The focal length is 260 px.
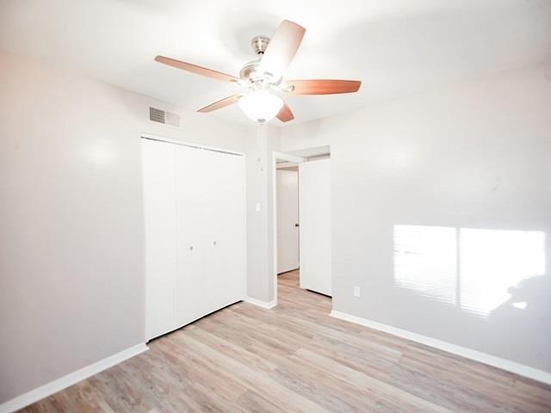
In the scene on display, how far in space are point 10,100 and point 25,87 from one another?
0.14m

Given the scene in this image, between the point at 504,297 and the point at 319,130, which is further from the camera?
the point at 319,130

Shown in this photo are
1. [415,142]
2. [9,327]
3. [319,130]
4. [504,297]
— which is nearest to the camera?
[9,327]

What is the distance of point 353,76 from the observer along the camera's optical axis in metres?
2.11

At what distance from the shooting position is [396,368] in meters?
2.13

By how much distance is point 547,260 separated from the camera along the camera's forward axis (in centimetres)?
195

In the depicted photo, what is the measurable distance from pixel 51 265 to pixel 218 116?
215cm

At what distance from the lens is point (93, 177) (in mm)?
2133

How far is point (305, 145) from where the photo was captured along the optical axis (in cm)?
336

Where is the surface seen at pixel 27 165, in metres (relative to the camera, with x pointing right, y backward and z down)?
(-1.76, -1.82, -0.29)

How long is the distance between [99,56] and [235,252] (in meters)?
2.44

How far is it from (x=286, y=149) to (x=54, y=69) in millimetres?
2431

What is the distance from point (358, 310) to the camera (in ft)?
9.62

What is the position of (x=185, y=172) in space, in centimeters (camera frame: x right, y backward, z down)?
(-99, -285, -38)

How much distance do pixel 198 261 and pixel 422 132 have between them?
107 inches

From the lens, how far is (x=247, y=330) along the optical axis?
9.12 feet

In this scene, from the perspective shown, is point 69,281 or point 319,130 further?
point 319,130

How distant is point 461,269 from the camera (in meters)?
2.30

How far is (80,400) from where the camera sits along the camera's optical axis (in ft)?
6.00

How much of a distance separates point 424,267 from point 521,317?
74 cm

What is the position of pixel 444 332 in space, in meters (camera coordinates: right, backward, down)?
(1.56, -2.38, 1.17)

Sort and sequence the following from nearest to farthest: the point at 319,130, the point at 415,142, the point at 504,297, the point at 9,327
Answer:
1. the point at 9,327
2. the point at 504,297
3. the point at 415,142
4. the point at 319,130
